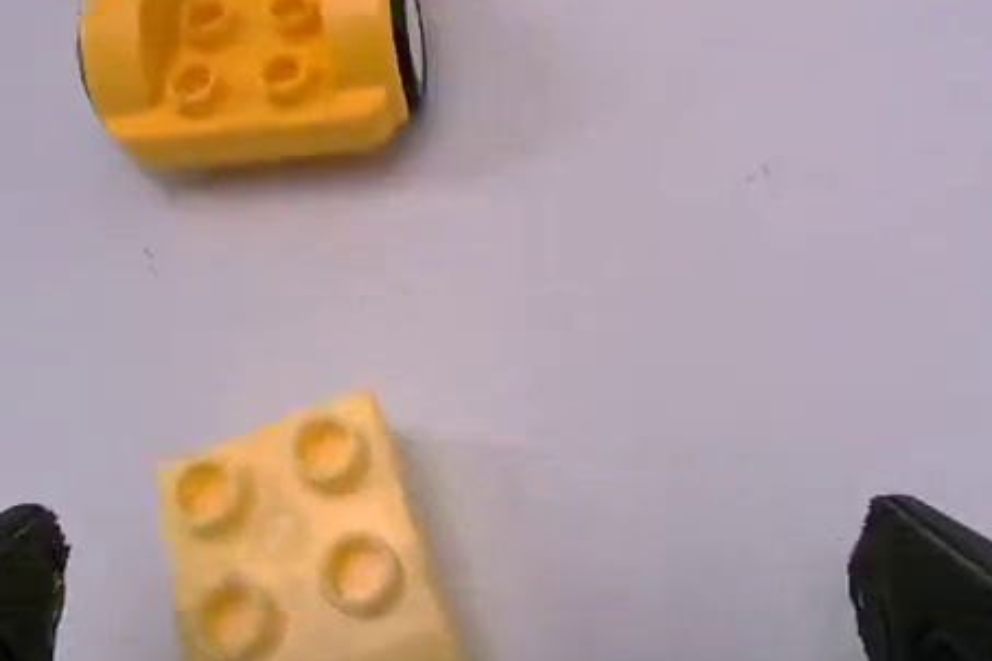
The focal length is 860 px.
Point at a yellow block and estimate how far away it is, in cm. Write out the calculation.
Location: (329, 633)
Endpoints: (183, 655), (431, 569)
Size in the image = √((431 − 183)² + (655 − 569)²) = 262 px
Real size ≈ 3.2 cm
Depth = focal length × real size ÷ size in the image = 860 × 3.2 ÷ 262 = 10.5 cm
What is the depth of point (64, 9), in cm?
20.1
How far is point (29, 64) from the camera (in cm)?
19.3
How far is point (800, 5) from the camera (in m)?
0.172
